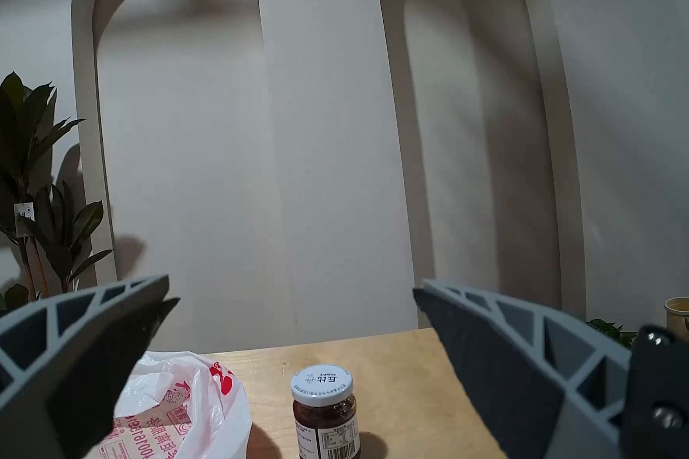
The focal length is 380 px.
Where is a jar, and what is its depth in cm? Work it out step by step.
Position in the image: (325, 422)
Opposite edges: (295, 425), (357, 419)
Size in the image = sqrt((357 - 295)**2 + (425 - 419)**2) = 62 px
True size ~ 5.4 cm
Depth = focal length * true size / size in the image = 380 * 5.4 / 62 = 33.1 cm
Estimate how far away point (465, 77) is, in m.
1.724
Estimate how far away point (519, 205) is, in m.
1.712
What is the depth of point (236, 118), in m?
1.706
